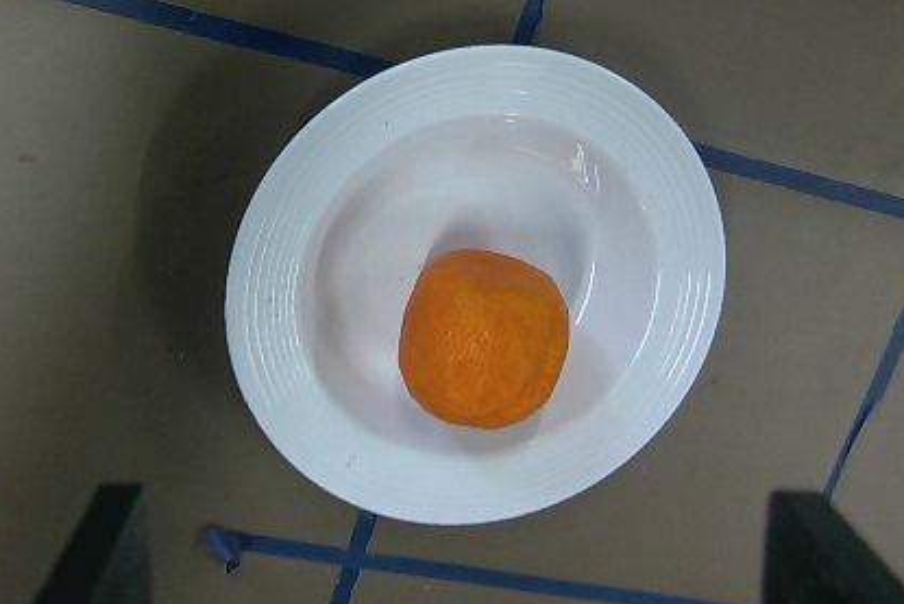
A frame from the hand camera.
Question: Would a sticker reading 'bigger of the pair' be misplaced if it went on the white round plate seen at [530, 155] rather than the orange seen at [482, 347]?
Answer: no

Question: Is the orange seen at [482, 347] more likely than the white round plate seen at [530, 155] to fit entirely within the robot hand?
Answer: yes

